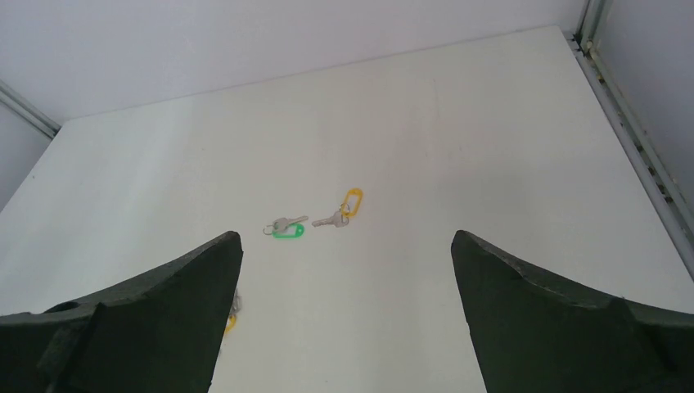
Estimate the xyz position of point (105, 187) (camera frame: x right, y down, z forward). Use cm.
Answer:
(-46.8, -1.8, 66.7)

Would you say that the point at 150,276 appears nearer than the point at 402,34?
Yes

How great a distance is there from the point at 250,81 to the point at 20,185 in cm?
59.9

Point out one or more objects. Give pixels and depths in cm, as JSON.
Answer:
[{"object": "green key", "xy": [286, 228], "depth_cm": 50.4}]

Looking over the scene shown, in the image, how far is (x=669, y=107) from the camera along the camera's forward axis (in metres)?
0.433

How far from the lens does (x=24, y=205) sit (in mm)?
700

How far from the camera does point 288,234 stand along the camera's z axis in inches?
19.61

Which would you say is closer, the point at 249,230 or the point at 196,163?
the point at 249,230

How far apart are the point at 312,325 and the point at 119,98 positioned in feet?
2.337

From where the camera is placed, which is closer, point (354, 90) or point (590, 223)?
point (590, 223)

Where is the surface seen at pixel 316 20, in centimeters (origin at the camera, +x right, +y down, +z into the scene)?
(-6.0, -31.4, 62.3)

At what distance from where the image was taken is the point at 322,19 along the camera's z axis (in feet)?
2.035

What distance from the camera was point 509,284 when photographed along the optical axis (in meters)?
0.097

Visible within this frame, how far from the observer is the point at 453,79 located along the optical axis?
58.7 centimetres

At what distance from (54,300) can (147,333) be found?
634 mm

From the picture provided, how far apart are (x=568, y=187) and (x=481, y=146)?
0.399 feet

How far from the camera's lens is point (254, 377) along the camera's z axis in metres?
0.401

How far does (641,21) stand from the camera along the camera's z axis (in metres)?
0.471
